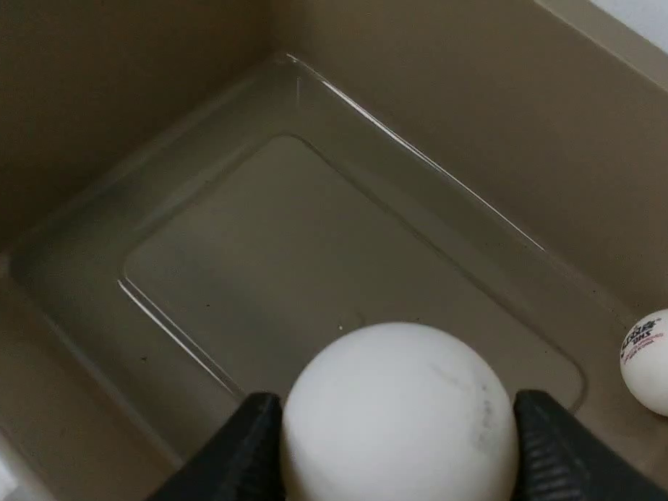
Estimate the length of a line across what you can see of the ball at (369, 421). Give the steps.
Physical size ≈ 3.9 cm
Edge pixels: (283, 421), (513, 421)
Size in the image = 513 - 283 = 230 px
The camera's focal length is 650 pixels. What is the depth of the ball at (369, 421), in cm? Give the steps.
Distance from the camera = focal length · physical size / size in the image = 650 · 3.9 / 230 = 11.0 cm
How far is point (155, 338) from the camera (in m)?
0.255
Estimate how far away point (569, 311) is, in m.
0.280
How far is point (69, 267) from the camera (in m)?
0.265
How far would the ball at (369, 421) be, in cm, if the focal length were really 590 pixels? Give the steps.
Distance from the camera = focal length · physical size / size in the image = 590 · 3.9 / 230 = 10.0 cm
